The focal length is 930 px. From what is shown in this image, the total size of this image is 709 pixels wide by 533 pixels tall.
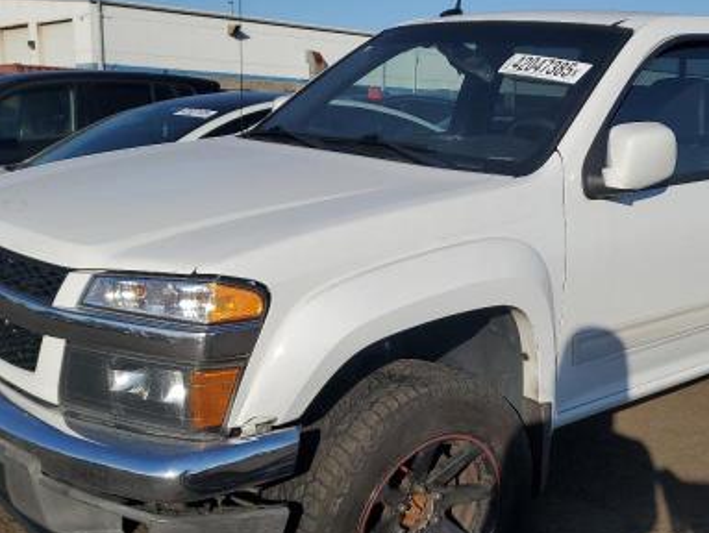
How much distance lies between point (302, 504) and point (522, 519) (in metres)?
0.88

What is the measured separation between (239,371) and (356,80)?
1983mm

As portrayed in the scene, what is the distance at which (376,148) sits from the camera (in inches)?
130

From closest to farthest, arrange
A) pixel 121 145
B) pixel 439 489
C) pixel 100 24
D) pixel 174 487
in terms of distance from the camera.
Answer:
1. pixel 174 487
2. pixel 439 489
3. pixel 121 145
4. pixel 100 24

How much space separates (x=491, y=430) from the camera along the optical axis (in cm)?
271

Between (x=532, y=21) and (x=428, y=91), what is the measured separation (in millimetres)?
481

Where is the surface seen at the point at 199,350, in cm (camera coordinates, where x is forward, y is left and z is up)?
(219, 36, -20)

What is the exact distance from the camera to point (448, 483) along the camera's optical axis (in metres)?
2.72

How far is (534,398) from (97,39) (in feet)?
90.2

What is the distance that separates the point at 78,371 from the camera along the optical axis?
2.34m

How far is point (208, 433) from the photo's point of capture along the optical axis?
7.38 feet

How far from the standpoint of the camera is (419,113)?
11.7 ft

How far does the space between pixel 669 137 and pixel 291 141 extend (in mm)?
1439

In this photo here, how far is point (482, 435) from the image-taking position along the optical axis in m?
2.70

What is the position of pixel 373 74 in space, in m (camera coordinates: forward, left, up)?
(3.90, -0.08, 0.79)

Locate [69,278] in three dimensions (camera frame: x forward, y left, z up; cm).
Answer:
(238, 70, -3)

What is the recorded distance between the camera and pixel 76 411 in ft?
7.77

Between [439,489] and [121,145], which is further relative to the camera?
[121,145]

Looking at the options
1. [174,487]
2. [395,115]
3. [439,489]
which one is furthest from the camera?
[395,115]

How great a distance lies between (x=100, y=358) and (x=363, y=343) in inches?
25.2

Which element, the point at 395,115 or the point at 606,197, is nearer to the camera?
the point at 606,197

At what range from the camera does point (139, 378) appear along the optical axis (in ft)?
7.48

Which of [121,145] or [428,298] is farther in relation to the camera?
[121,145]
